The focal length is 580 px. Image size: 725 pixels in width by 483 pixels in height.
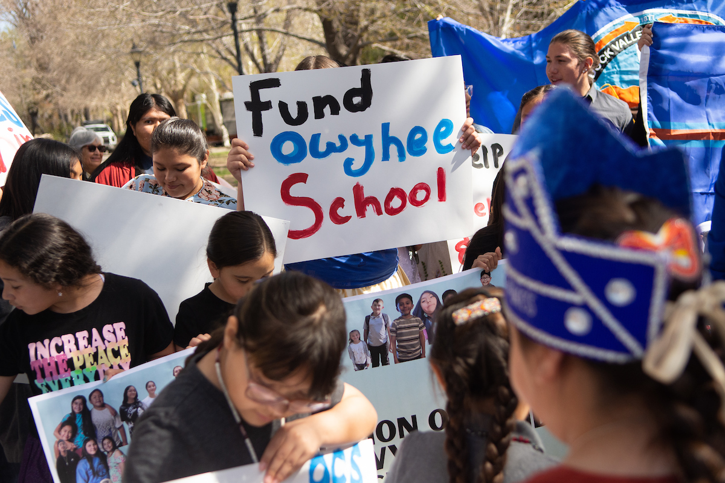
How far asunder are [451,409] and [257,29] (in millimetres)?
13072

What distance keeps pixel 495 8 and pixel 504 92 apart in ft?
18.6

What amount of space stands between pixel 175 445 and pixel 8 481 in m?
1.79

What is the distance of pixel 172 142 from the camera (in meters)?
2.92

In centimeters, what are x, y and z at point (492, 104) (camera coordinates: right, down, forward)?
(120, -127, 535)

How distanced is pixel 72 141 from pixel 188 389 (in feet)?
17.0

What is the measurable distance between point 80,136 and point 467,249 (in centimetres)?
472

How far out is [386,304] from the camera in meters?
2.39

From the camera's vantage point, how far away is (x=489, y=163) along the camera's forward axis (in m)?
3.60

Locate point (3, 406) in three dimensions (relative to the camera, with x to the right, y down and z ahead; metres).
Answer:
(-1.47, 0.67, 2.38)

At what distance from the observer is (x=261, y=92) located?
2609 millimetres

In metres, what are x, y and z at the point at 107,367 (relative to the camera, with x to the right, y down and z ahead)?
(-0.92, 0.46, 2.10)

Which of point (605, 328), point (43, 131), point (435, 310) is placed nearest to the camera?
point (605, 328)

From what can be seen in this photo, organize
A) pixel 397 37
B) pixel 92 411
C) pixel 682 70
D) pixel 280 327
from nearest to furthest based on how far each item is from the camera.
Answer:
pixel 280 327, pixel 92 411, pixel 682 70, pixel 397 37

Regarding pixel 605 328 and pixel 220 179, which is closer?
pixel 605 328

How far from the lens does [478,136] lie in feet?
9.89

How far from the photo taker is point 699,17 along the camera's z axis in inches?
189

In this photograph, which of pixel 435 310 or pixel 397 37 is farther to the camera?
pixel 397 37

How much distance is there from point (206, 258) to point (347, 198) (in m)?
0.72

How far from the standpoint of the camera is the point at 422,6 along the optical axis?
34.2 ft

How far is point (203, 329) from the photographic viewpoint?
7.47 ft

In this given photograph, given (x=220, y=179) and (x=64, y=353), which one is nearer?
(x=64, y=353)

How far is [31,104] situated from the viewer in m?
28.0
